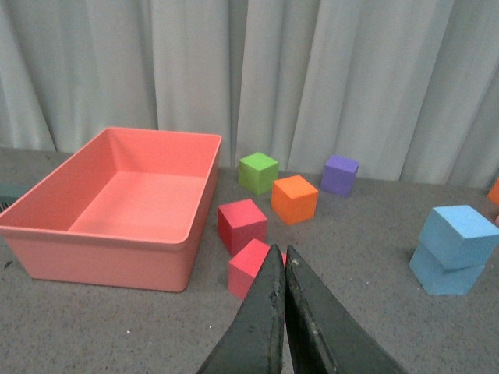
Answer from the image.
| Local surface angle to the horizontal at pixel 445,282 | 86 degrees |
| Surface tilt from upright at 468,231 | 85 degrees |
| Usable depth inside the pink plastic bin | 10.1 centimetres |
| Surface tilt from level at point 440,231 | 89 degrees |
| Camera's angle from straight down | 59 degrees |
